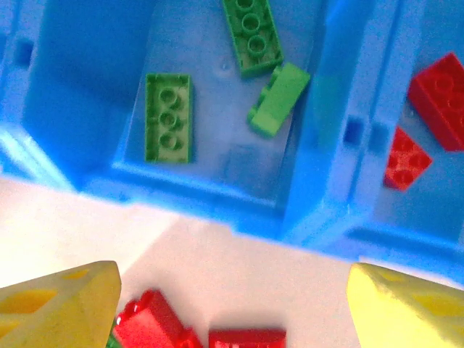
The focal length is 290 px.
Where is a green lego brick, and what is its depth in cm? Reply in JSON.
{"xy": [257, 45], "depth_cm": 20.4}
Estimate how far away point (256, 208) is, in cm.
19.0
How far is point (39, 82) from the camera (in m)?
0.124
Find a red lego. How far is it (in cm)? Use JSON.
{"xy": [436, 93], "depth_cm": 20.2}
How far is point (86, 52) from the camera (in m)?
0.151
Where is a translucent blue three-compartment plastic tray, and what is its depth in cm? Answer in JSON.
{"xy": [303, 188], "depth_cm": 15.1}
